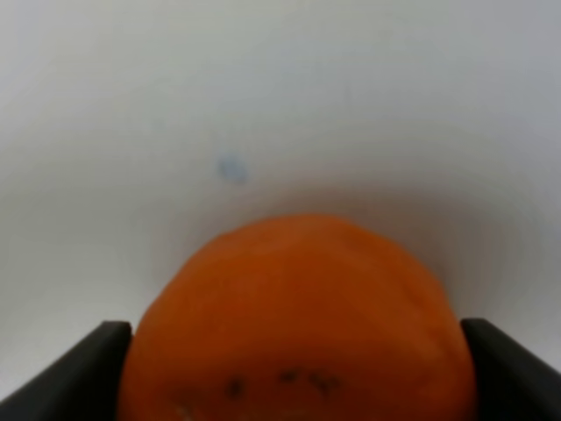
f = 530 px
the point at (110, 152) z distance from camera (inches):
5.4
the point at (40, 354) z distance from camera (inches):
3.9
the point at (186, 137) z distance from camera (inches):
5.3
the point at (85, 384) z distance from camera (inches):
4.2
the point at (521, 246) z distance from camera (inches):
5.1
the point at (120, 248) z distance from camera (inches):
5.7
